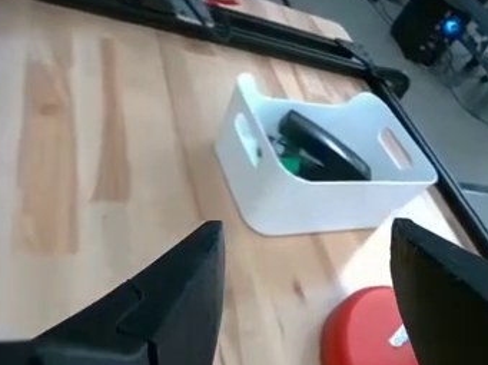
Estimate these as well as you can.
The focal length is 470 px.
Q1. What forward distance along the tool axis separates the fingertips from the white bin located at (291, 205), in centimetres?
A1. 25.9cm.

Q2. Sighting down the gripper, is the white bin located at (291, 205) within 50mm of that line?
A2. No.

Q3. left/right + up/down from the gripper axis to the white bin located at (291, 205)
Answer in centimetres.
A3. Right 0.4cm, then down 11.2cm.

